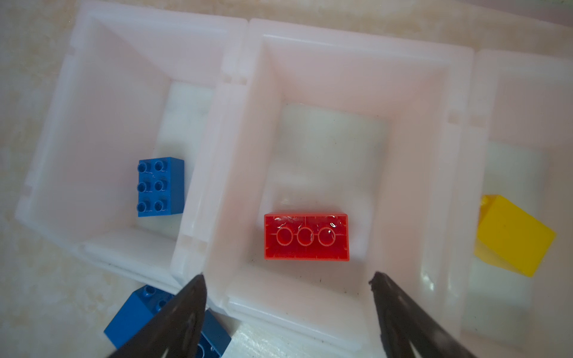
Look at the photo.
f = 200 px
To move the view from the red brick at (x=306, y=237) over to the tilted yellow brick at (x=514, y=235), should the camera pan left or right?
right

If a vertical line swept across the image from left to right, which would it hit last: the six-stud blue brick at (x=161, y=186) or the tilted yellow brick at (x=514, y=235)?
the tilted yellow brick

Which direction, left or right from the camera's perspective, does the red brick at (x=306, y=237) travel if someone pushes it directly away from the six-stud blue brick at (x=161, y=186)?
right

